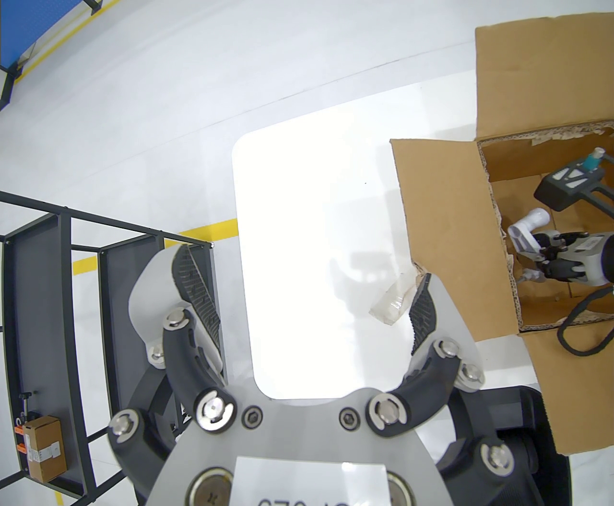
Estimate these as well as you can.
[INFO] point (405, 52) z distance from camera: 1.10 m
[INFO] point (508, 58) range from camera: 0.21 m
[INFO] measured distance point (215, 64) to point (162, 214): 1.01 m
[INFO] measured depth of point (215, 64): 1.39 m
